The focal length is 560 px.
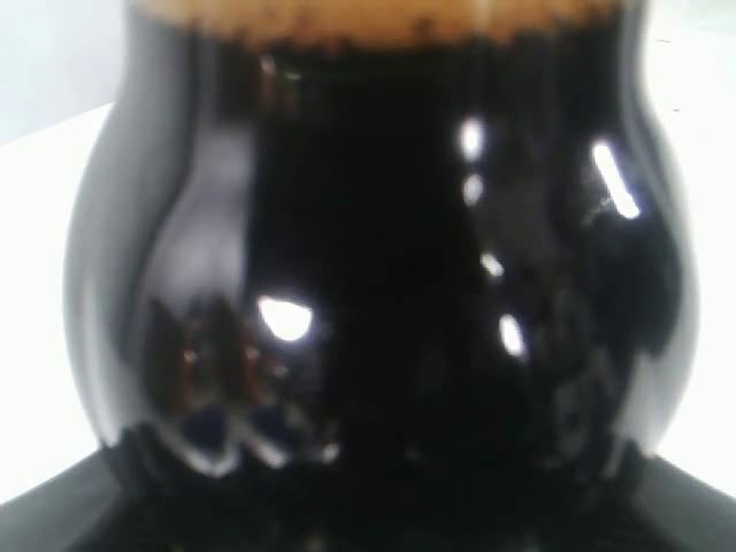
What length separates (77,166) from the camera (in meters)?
0.427

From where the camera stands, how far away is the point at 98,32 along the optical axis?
45.5 cm

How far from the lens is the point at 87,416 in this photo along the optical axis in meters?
0.245

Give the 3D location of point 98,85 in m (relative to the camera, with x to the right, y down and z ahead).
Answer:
(-0.223, -0.138, 0.478)

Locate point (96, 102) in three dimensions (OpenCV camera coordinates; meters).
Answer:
(-0.228, -0.125, 0.483)

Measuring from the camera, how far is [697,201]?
35.2 cm

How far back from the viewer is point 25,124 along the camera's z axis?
452mm

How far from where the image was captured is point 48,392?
10.10 inches

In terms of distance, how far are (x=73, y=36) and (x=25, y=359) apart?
0.285 metres

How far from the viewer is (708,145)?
404mm

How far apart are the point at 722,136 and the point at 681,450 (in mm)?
287

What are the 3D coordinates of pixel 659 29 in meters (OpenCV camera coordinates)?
(0.315, -0.238, 0.615)

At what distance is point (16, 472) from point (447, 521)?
0.223 meters

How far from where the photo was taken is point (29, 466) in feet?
0.743

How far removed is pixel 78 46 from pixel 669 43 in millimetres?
551

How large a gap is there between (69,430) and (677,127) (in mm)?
438

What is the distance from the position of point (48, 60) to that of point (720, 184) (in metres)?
0.488

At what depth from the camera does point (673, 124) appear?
0.432 metres
